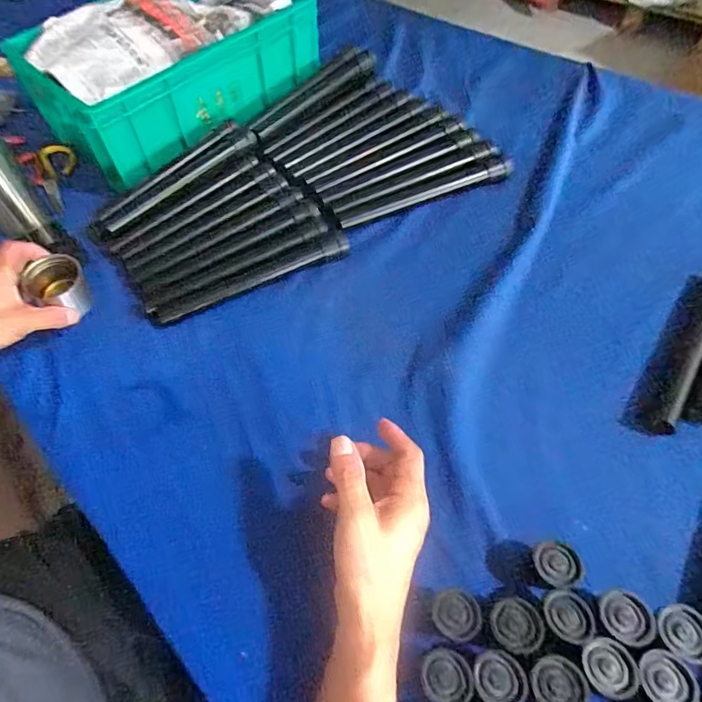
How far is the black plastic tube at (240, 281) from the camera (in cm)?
59.1
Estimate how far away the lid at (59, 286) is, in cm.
52.9
